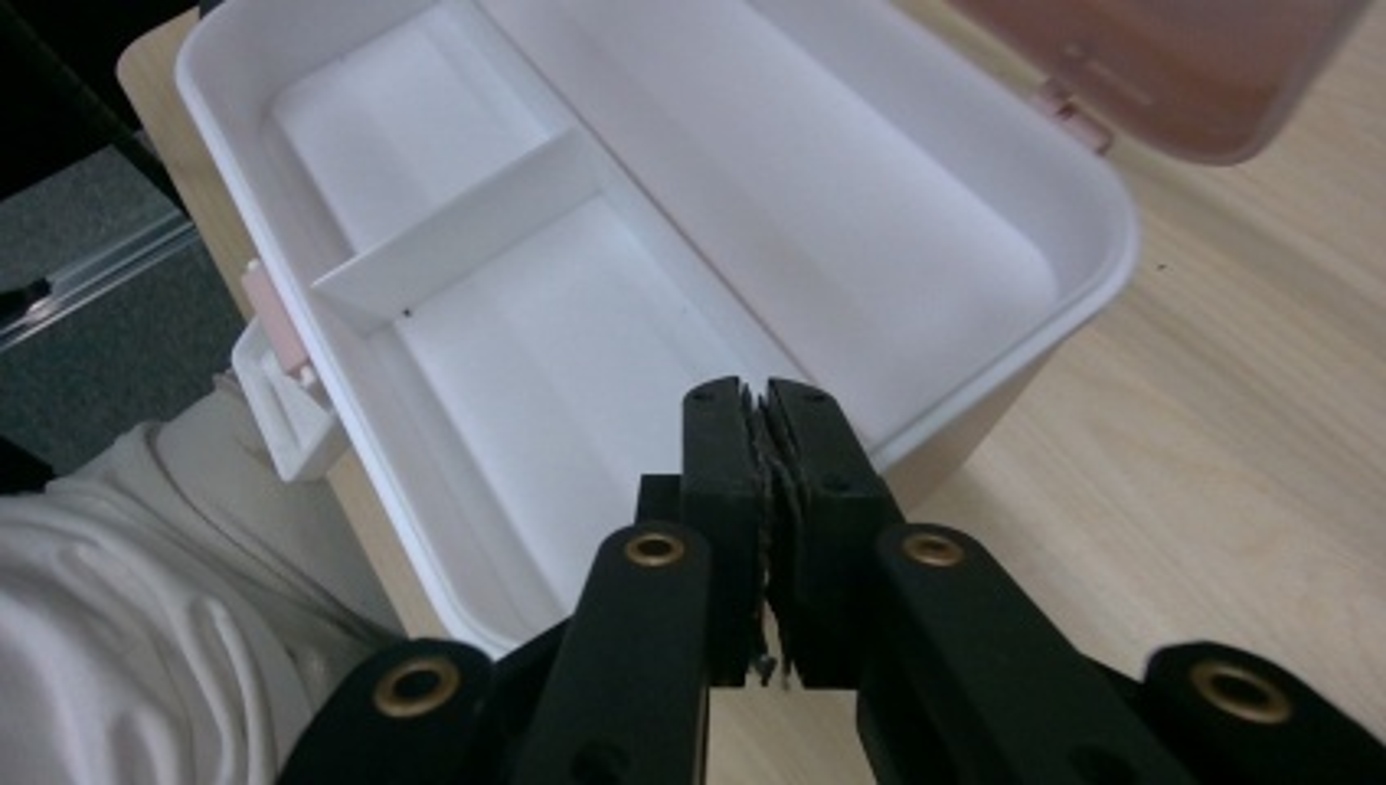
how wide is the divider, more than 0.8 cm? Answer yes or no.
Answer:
Yes.
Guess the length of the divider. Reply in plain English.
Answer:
The length of the divider is about 6.9 cm.
